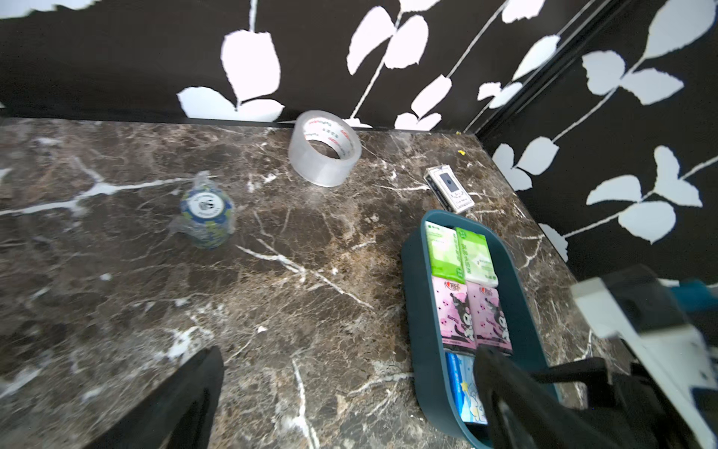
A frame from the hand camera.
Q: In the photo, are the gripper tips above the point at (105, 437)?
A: Yes.
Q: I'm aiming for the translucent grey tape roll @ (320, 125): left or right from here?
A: Left.
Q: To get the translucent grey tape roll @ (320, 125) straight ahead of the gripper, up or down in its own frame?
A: Up.
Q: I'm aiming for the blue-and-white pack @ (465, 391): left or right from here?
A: Right.
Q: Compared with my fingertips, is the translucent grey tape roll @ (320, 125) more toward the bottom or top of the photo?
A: Top.
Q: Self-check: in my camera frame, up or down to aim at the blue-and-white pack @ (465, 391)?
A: Down.
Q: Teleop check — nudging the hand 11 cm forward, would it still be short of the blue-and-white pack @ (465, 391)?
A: No.
